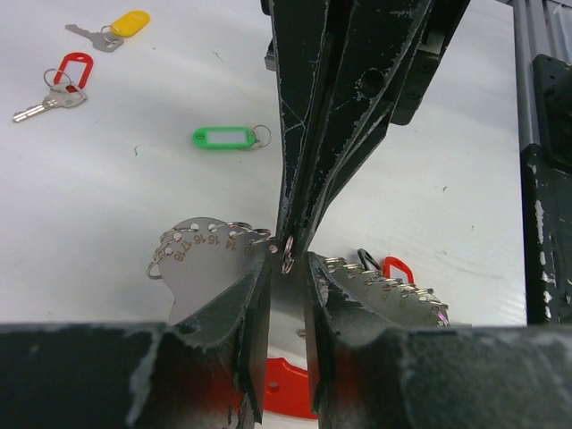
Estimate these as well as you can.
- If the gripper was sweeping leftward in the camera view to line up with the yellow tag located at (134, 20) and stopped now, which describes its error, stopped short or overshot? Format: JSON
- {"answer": "stopped short"}
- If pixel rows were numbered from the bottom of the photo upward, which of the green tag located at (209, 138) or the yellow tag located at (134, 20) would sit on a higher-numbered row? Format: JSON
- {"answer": "the yellow tag"}
